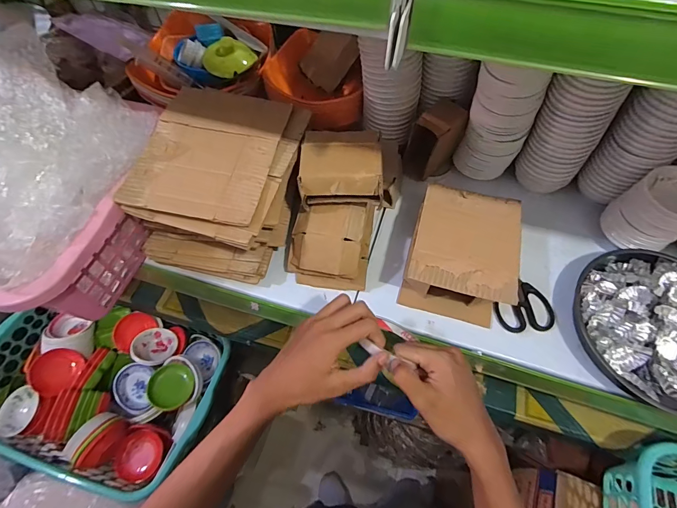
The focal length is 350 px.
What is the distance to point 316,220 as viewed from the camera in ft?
1.531

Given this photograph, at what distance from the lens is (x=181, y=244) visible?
50.1 centimetres

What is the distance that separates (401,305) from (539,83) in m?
0.339

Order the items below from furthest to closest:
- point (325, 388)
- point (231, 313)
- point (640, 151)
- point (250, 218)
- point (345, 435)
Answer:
point (345, 435) > point (231, 313) > point (640, 151) > point (250, 218) > point (325, 388)

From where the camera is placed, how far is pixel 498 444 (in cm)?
33.8

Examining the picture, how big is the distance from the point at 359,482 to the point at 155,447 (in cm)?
213.4

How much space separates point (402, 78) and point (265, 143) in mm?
225

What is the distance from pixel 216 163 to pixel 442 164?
373 mm

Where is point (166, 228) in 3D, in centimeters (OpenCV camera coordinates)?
(-22.5, -3.3, 46.2)

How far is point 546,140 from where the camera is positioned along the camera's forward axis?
19.89 inches

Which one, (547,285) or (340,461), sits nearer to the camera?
(547,285)

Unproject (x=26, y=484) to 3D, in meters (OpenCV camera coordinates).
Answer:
(-0.652, 0.481, 0.739)

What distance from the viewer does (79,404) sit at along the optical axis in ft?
2.134

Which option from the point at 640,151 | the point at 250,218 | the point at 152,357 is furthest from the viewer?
the point at 152,357

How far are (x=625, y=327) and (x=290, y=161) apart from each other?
1.536 ft

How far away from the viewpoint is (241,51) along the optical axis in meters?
0.605

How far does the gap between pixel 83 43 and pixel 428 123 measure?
62.2 cm

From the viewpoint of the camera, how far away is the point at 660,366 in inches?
16.42

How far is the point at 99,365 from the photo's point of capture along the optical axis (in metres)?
0.716

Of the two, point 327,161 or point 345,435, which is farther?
point 345,435

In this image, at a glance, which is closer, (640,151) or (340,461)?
(640,151)

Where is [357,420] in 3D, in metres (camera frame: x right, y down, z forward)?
(0.067, 0.593, 1.257)

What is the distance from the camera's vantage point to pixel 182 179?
0.420 m
